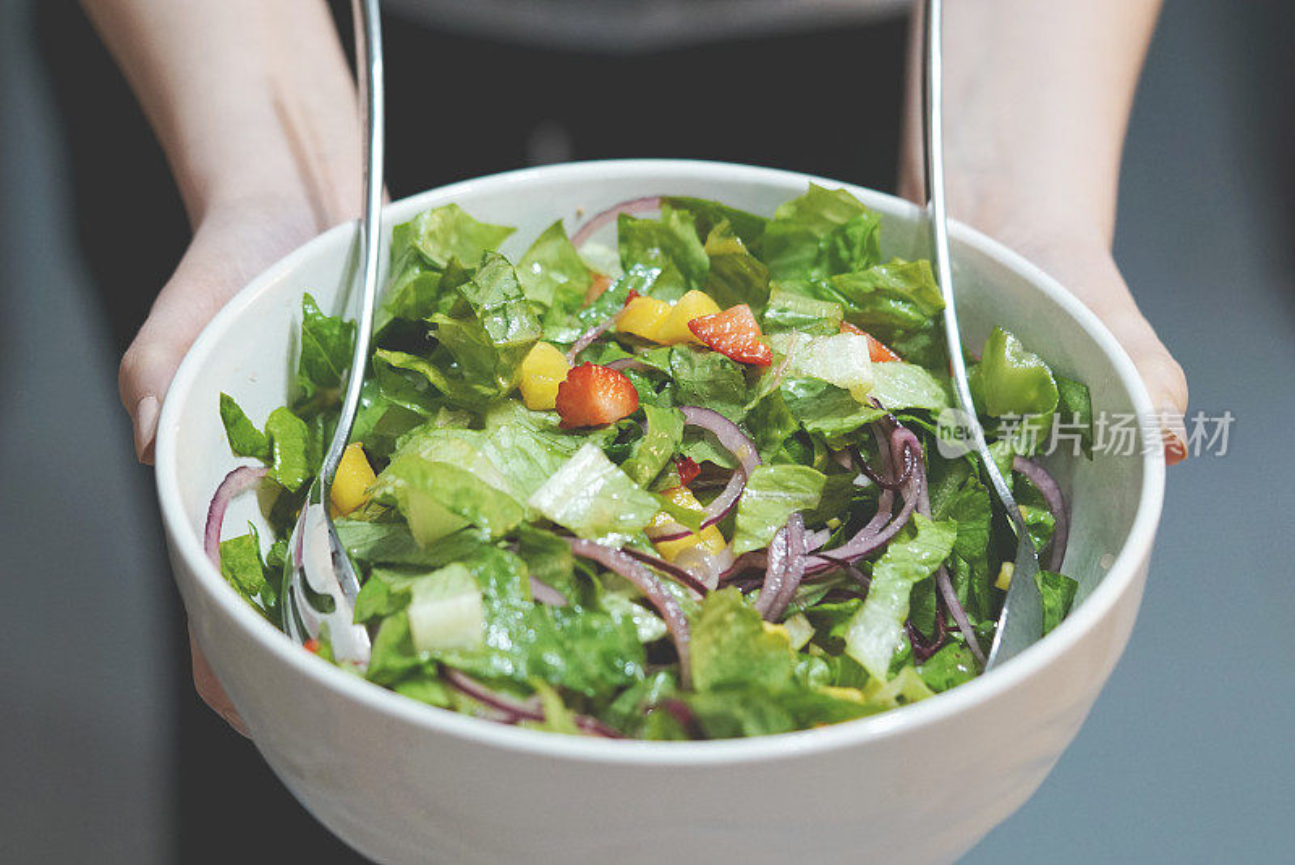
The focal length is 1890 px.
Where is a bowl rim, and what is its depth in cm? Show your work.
Location: (658, 750)
Edge pixels: (164, 491), (1151, 532)
Size in pixels = √((1151 − 164)² + (532 − 491)²) = 988 px
Physical size ≈ 23.6 cm
Distance = focal length × physical size ÷ size in pixels = 1890 × 23.6 ÷ 988 = 45.1 cm
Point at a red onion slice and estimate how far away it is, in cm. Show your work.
Location: (518, 707)
Edge pixels: (445, 679), (624, 737)
Size in pixels = √((624 − 445)² + (737 − 679)²) = 188 px
Physical size ≈ 4.6 cm
Distance = focal length × physical size ÷ size in pixels = 1890 × 4.6 ÷ 188 = 46.2 cm
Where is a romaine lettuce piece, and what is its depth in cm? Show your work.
Location: (895, 592)
Edge pixels: (860, 663), (931, 522)
Size in pixels = √((931 − 860)² + (663 − 522)²) = 158 px
Physical size ≈ 4.3 cm
Distance = focal length × physical size ÷ size in pixels = 1890 × 4.3 ÷ 158 = 51.4 cm
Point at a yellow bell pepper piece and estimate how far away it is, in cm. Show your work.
Location: (687, 541)
Edge pixels: (662, 493), (714, 553)
Size in pixels = √((714 − 662)² + (553 − 493)²) = 79 px
Physical size ≈ 2.2 cm
Distance = focal length × physical size ÷ size in pixels = 1890 × 2.2 ÷ 79 = 52.6 cm
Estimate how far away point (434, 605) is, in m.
0.469
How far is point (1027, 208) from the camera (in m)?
0.670
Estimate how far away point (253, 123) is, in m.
0.698
